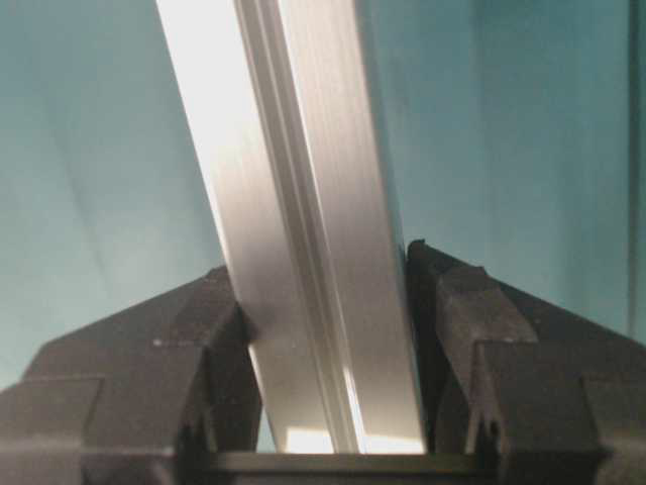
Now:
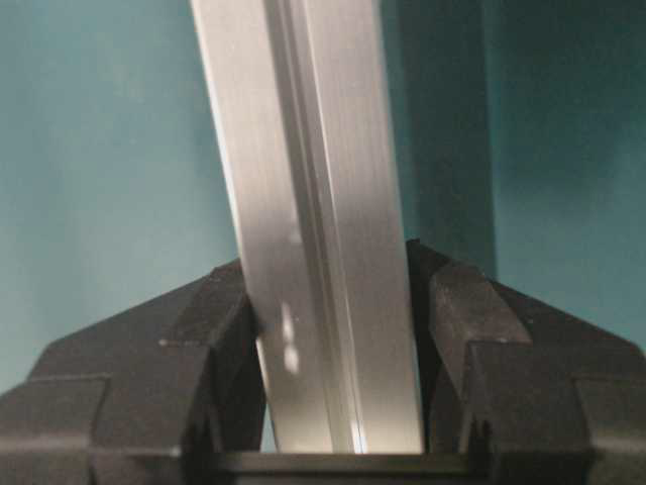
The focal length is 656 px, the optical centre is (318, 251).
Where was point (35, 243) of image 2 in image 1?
[169, 125]
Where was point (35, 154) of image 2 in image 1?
[170, 77]
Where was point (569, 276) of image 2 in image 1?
[450, 132]
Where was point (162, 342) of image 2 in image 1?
on the gripper
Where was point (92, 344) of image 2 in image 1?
on the gripper
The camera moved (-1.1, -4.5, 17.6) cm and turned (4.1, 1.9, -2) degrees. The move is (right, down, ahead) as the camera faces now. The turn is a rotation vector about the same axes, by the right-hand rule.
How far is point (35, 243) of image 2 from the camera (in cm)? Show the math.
Same point in image 1: (169, 125)
Lens distortion: small
Without the rotation = (169, 125) rotated by (-4.1, -1.9, 2) degrees = (151, 167)
Disparity in x = 151 - 35 = 116 px
Pixels from centre = 151 - 318 = -167 px
Depth = (focal length * move right - pixels from centre * move ahead) / disparity = (656 * (-1.1) - (-167) * 17.6) / 116 = (-721.6 - (-2939.2)) / 116 = 2217.6 / 116 = 19.1 cm
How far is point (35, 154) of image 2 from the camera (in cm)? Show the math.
Same point in image 1: (170, 77)
Lens distortion: small
Without the rotation = (170, 77) rotated by (-4.1, -1.9, 2) degrees = (155, 120)
Disparity in x = 155 - 35 = 120 px
Pixels from centre = 155 - 318 = -163 px
Depth = (focal length * move right - pixels from centre * move ahead) / disparity = (656 * (-1.1) - (-163) * 17.6) / 120 = (-721.6 - (-2868.8)) / 120 = 2147.2 / 120 = 17.9 cm
